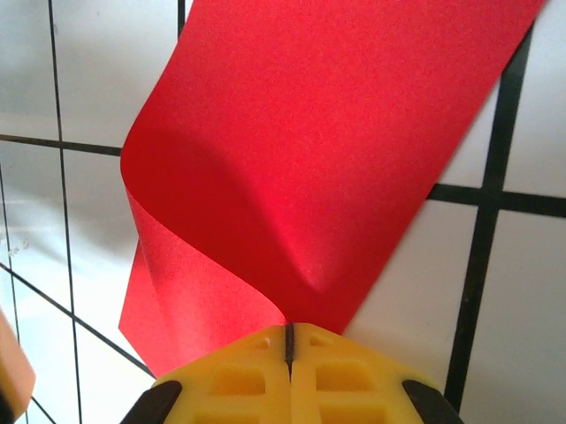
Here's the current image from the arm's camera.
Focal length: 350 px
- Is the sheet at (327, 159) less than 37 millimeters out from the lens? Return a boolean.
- False
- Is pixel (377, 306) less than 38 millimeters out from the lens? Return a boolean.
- False
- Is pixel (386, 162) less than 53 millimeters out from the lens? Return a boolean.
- False
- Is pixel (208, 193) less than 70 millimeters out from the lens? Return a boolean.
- False
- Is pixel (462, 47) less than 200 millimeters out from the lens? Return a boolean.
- True
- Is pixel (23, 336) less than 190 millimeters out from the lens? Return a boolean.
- False
